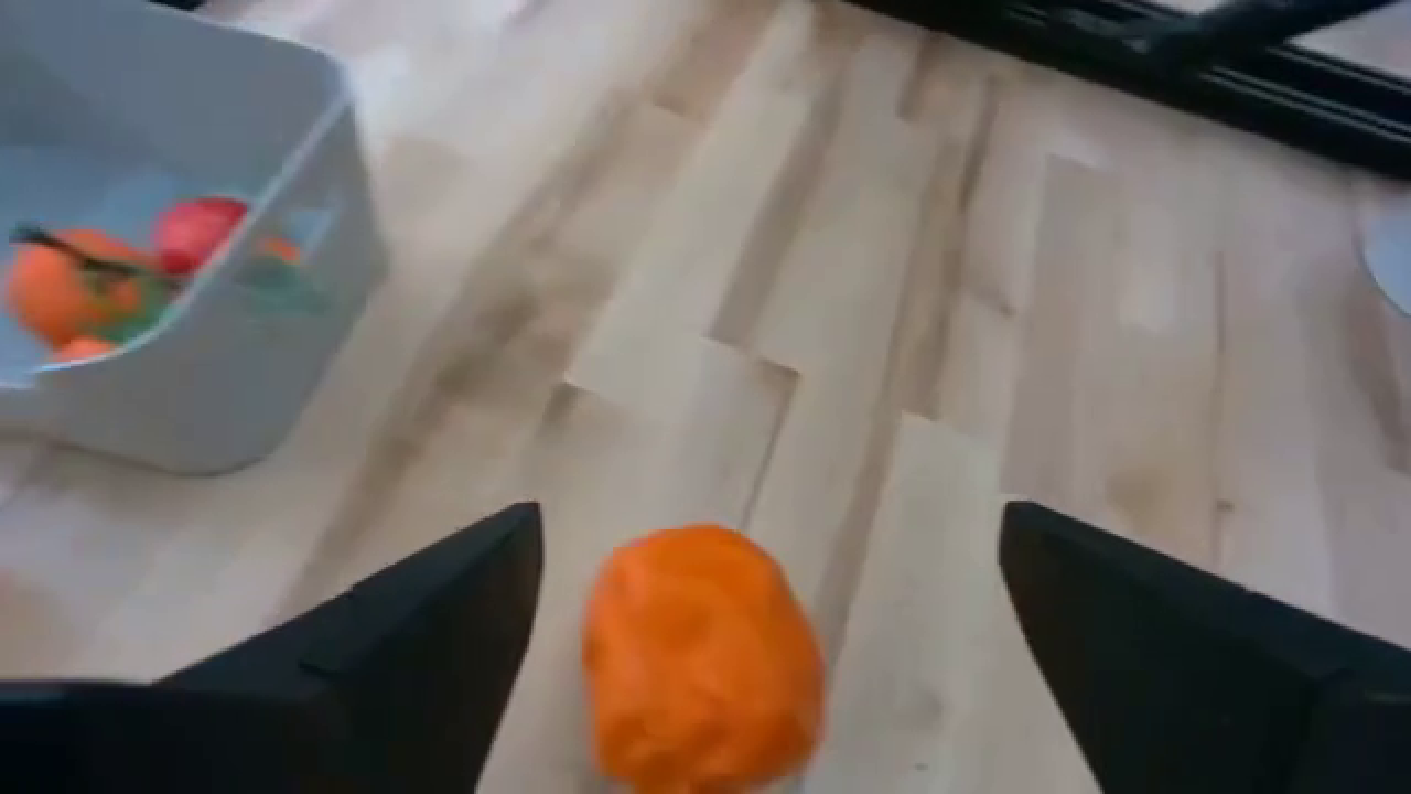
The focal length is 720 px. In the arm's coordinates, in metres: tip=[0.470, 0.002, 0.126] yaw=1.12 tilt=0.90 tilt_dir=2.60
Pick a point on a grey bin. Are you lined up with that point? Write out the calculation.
Grey bin: pixel (164, 109)
Going straight down, the gripper lands at: (715, 645)
Gap right in the picture ≈ -0.216 m
Gap up in the picture ≈ 0.201 m
Picture right, in the arm's axes = (cos(yaw), sin(yaw)) = (cos(1.12), sin(1.12)) = (0.436, 0.900)
Picture up, in the arm's axes = (-sin(yaw), cos(yaw)) = (-0.900, 0.436)
Move = gap right × picture right + gap up × picture up = -0.216 × (0.436, 0.900) + 0.201 × (-0.900, 0.436) = (-0.275, -0.107) m
Target = tip + move = (0.470, 0.002) + (-0.275, -0.107) = (0.195, -0.105) m
Distance to move = √((-0.275)² + (-0.107)²) = 0.295 m
Lined up (within 0.02 m)? 0.295 ≥ 0.02, so no
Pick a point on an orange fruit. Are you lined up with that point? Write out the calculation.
Orange fruit: pixel (60, 307)
Going straight down, the gripper lands at: (715, 645)
Gap right in the picture ≈ -0.215 m
Gap up in the picture ≈ 0.107 m
Picture right, in the arm's axes = (cos(yaw), sin(yaw)) = (cos(1.12), sin(1.12)) = (0.436, 0.900)
Picture up, in the arm's axes = (-sin(yaw), cos(yaw)) = (-0.900, 0.436)
Move = gap right × picture right + gap up × picture up = -0.215 × (0.436, 0.900) + 0.107 × (-0.900, 0.436) = (-0.190, -0.147) m
Target = tip + move = (0.470, 0.002) + (-0.190, -0.147) = (0.280, -0.145) m
Distance to move = √((-0.190)² + (-0.147)²) = 0.240 m
Lined up (within 0.02 m)? 0.240 ≥ 0.02, so no
